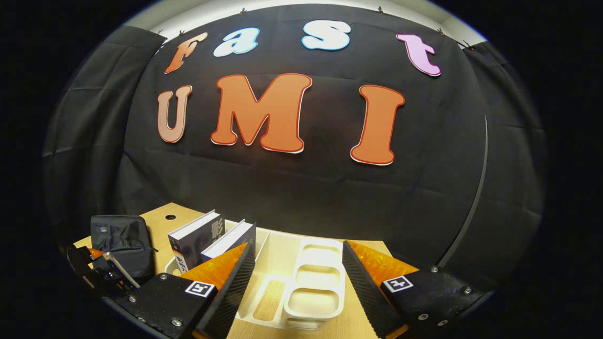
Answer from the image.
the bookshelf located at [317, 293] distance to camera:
22.1 cm
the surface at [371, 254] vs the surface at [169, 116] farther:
The surface at [169, 116]
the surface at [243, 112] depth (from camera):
53.8 cm
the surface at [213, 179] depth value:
64.8 cm
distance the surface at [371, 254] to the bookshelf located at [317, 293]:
20.1 cm
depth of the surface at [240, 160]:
60.0 cm
